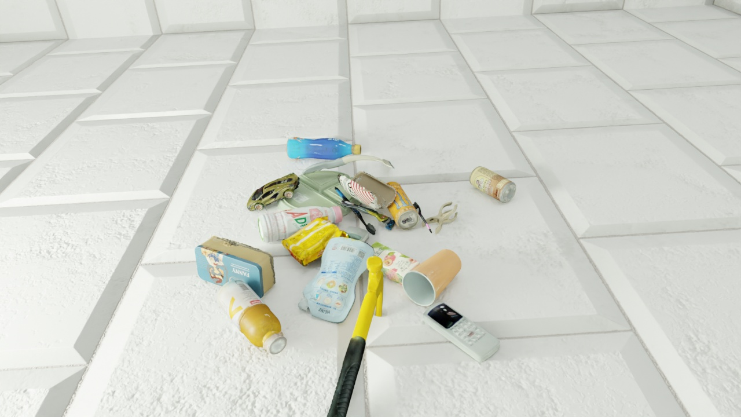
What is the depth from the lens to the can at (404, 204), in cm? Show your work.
Opposite edges: (386, 183), (414, 226)
Physical span across the line of sight ≈ 12.7 cm
Span in pixels = √((414 - 386)² + (226 - 183)²) = 51 px
Focal length ≈ 530 px
Distance from the camera = focal length × physical span / span in pixels = 530 × 12.7 / 51 = 132.0 cm
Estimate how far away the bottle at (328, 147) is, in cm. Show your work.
Opposite edges: (286, 148), (361, 149)
Physical span across the line of sight ≈ 22.0 cm
Span in pixels = √((361 - 286)² + (149 - 148)²) = 75 px
Distance from the camera = focal length × physical span / span in pixels = 530 × 22.0 / 75 = 155.5 cm
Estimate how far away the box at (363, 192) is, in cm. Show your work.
Opposite edges: (339, 175), (391, 204)
Physical span across the line of sight ≈ 14.6 cm
Span in pixels = √((391 - 339)² + (204 - 175)²) = 60 px
Distance from the camera = focal length × physical span / span in pixels = 530 × 14.6 / 60 = 129.0 cm
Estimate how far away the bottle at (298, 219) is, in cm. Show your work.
Opposite edges: (258, 230), (342, 214)
Physical span across the line of sight ≈ 20.3 cm
Span in pixels = √((342 - 258)² + (230 - 214)²) = 86 px
Distance from the camera = focal length × physical span / span in pixels = 530 × 20.3 / 86 = 125.1 cm
